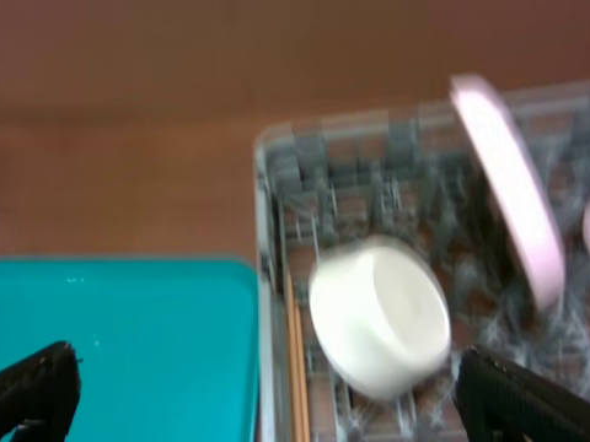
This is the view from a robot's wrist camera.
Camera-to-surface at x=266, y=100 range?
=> Maybe 574 millimeters.
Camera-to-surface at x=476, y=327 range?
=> Maybe 368 millimeters.
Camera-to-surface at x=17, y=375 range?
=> Maybe 71 millimeters.
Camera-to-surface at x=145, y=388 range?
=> Maybe 377 millimeters.
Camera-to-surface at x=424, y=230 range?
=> Maybe 440 millimeters.
